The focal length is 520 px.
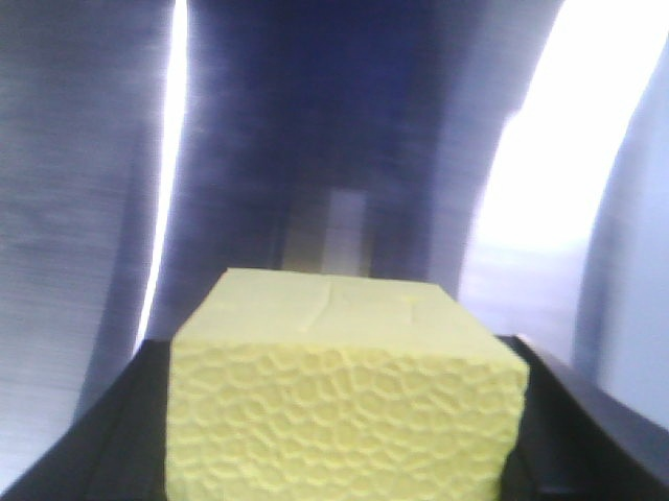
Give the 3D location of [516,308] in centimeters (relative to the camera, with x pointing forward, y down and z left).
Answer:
(23.8, 3.3, -8.3)

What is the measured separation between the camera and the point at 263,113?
0.792 ft

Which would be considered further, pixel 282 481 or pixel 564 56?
pixel 564 56

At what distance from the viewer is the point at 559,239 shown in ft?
0.790

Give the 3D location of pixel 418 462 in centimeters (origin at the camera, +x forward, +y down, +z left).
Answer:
(8.2, 3.6, -1.3)

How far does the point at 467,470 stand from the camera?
83mm

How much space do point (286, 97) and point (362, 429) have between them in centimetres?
18.9

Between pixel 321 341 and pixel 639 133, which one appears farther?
pixel 639 133

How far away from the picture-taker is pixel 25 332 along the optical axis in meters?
0.233

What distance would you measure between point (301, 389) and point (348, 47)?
7.88 inches

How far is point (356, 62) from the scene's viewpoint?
244 mm

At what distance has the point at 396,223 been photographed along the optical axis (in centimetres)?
23.9

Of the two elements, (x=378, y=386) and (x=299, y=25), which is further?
(x=299, y=25)

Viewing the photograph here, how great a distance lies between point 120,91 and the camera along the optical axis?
240 mm

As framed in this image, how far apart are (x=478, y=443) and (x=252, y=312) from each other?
0.043 m

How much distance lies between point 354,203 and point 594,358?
0.130m

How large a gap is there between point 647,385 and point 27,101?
0.303 meters

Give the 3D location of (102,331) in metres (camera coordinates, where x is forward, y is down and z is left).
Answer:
(0.233, 0.043, 0.103)

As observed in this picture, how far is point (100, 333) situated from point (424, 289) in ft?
0.568

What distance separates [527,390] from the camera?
3.69 inches

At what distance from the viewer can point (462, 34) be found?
247 mm
